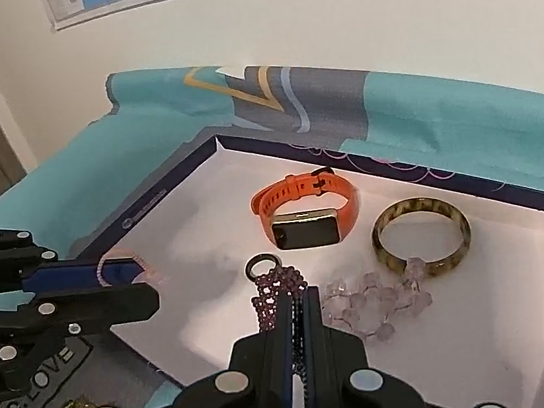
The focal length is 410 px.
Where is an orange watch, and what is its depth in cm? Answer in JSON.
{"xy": [322, 227], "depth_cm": 25.0}
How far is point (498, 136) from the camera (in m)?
0.29
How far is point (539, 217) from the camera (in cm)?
21.7
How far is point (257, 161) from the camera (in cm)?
33.2
